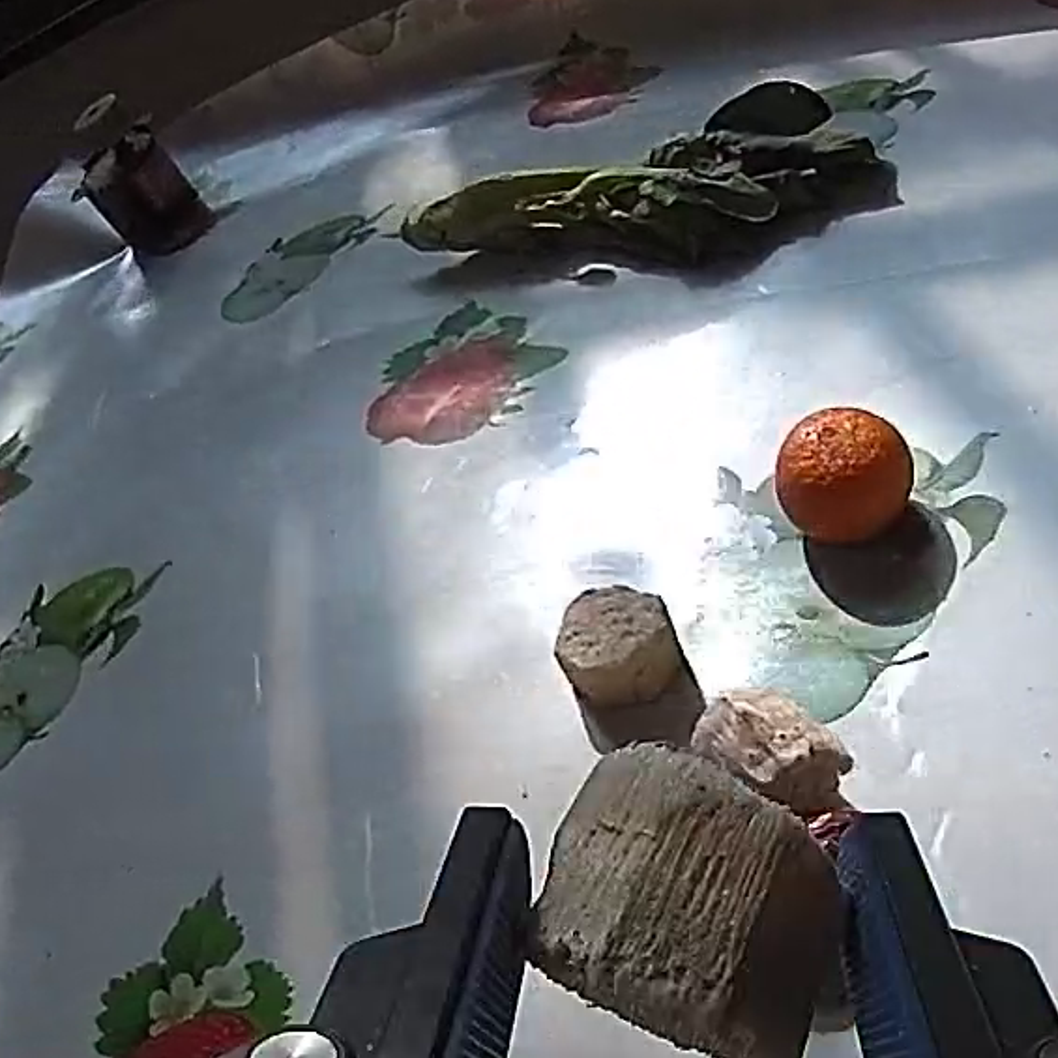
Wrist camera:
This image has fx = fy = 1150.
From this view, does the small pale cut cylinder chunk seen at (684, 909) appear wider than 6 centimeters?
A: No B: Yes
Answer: A
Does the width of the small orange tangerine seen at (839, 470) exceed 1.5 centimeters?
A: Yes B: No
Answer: A
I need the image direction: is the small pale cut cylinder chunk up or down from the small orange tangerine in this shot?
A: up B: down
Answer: B
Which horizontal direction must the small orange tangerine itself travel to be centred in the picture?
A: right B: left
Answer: B
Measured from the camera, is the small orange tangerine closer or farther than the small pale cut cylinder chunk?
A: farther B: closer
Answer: A
